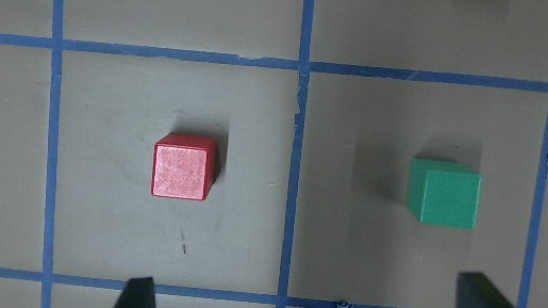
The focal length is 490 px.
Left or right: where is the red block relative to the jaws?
Pretty sure it's left.

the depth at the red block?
Roughly 43.2 cm from the viewpoint.

